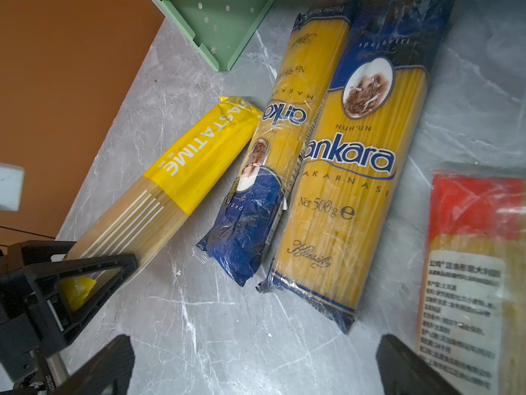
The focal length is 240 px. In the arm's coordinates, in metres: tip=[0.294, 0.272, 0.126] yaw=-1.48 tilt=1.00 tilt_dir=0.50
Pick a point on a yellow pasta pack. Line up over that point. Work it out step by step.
Yellow pasta pack: pixel (356, 150)
Going straight down, the gripper lands at: (335, 334)
Gap right in the image ≈ 0.042 m
Gap up in the image ≈ 0.121 m
Image right, in the arm's axes = (cos(yaw), sin(yaw)) = (cos(-1.48), sin(-1.48)) = (0.091, -0.996)
Image up, in the arm's axes = (-sin(yaw), cos(yaw)) = (0.996, 0.091)
Move = gap right * image right + gap up * image up = 0.042 * (0.091, -0.996) + 0.121 * (0.996, 0.091) = (0.124, -0.031) m
Goal = tip + move = (0.294, 0.272) + (0.124, -0.031) = (0.418, 0.241) m
Distance to move = sqrt(0.124^2 + (-0.031)^2) = 0.128 m
Lined up already (within 0.02 m)? 0.128 >= 0.02, so no
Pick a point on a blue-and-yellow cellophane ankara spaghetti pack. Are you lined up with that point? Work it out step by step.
Blue-and-yellow cellophane ankara spaghetti pack: pixel (238, 237)
Going straight down, the gripper lands at: (335, 334)
Gap right in the image ≈ -0.064 m
Gap up in the image ≈ 0.073 m
Image right, in the arm's axes = (cos(yaw), sin(yaw)) = (cos(-1.48), sin(-1.48)) = (0.091, -0.996)
Image up, in the arm's axes = (-sin(yaw), cos(yaw)) = (0.996, 0.091)
Move = gap right * image right + gap up * image up = -0.064 * (0.091, -0.996) + 0.073 * (0.996, 0.091) = (0.067, 0.070) m
Goal = tip + move = (0.294, 0.272) + (0.067, 0.070) = (0.361, 0.342) m
Distance to move = sqrt(0.067^2 + 0.070^2) = 0.097 m
Lined up (within 0.02 m)? 0.097 >= 0.02, so no
